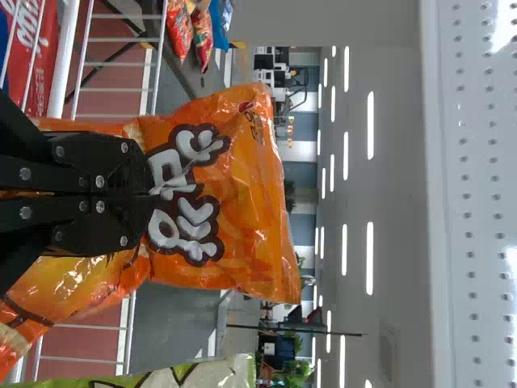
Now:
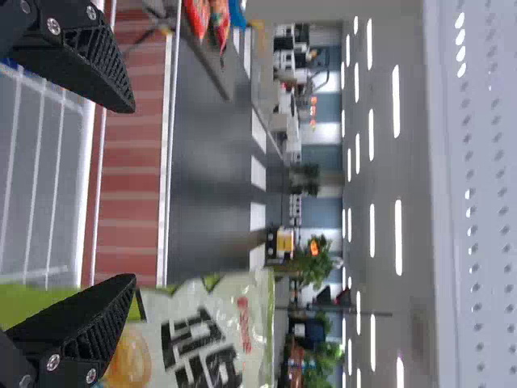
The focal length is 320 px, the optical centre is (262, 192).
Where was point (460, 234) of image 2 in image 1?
[457, 322]
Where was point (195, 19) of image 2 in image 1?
[177, 40]
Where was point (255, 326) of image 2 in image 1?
out of view
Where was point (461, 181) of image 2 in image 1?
[458, 263]
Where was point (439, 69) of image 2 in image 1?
[436, 140]
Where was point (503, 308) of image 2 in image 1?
out of view
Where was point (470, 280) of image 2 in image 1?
[468, 375]
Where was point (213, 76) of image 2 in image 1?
[193, 96]
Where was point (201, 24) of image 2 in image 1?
[183, 44]
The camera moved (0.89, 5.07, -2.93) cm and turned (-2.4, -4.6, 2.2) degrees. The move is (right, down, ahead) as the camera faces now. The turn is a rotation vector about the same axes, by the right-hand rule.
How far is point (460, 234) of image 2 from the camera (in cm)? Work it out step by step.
Match in image 1: (457, 322)
Lens distortion: small
Without the rotation = (457, 322) rotated by (2.4, 4.6, -2.2) degrees = (495, 305)
Disparity in y = 305 - 234 = 71 px
Pixels from centre = 305 - 192 = 113 px
Depth = (focal length * move down - pixels from centre * move ahead) / disparity = (320 * 5.07 - 113 * (-2.93)) / 71 = (1622.4 - (-331.09)) / 71 = 1953.49 / 71 = 27.5 cm
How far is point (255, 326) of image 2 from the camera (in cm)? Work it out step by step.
Match in image 1: out of view, so can't triangulate
Estimated depth ≈ 26.9 cm
